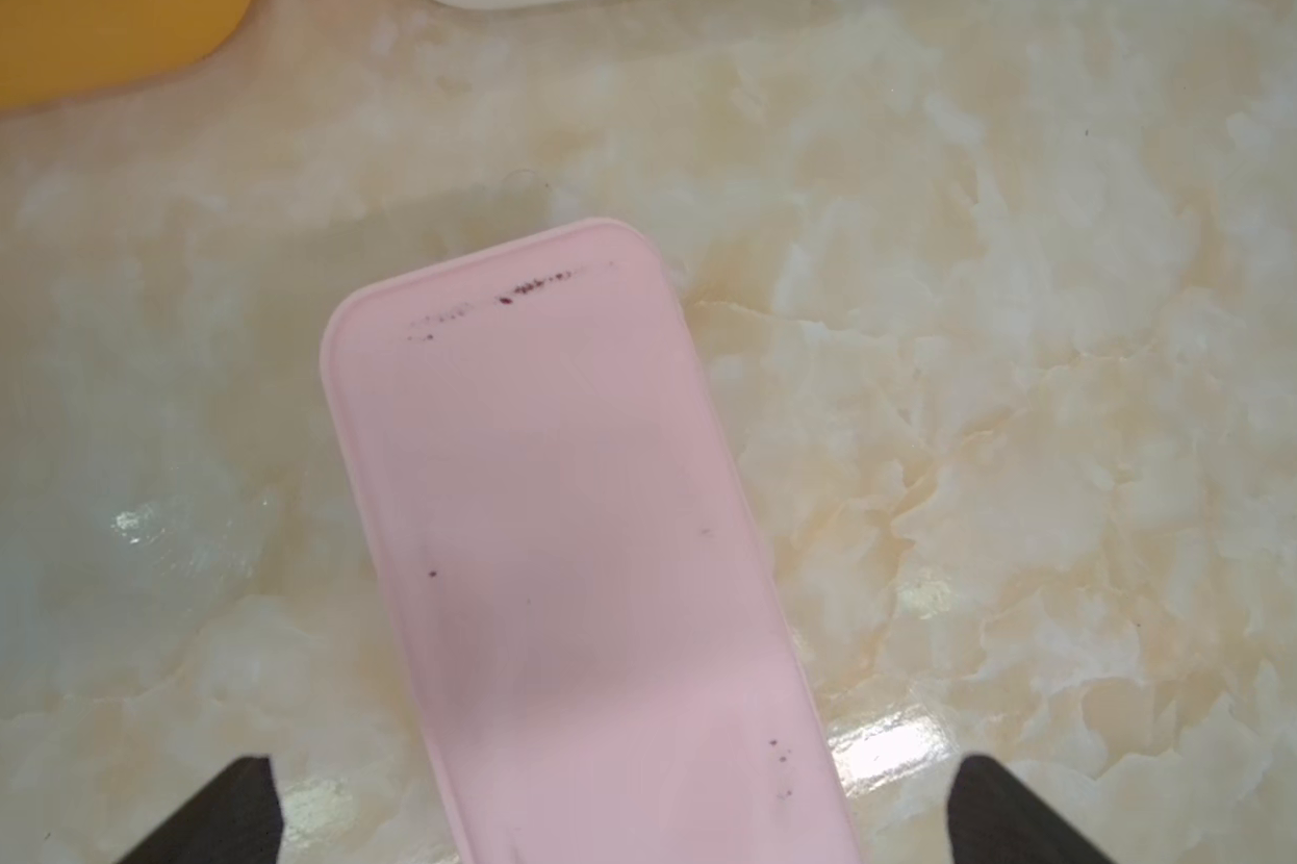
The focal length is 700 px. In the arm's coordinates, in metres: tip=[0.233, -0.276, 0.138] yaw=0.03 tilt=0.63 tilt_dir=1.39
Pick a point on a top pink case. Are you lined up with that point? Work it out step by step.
Top pink case: pixel (580, 575)
Where the gripper would land if lowered straight down: (575, 684)
Error right in the picture ≈ 0.001 m
Error up in the picture ≈ 0.023 m
Picture right, in the arm's axes = (cos(yaw), sin(yaw)) = (cos(0.03), sin(0.03)) = (1.000, 0.030)
Picture up, in the arm's axes = (-sin(yaw), cos(yaw)) = (-0.030, 1.000)
Move = error right * picture right + error up * picture up = 0.001 * (1.000, 0.030) + 0.023 * (-0.030, 1.000) = (0.000, 0.023) m
New position = tip + move = (0.233, -0.276) + (0.000, 0.023) = (0.233, -0.253) m
Distance to move = sqrt(0.000^2 + 0.023^2) = 0.023 m
Lined up (within 0.02 m)? 0.023 >= 0.02, so no
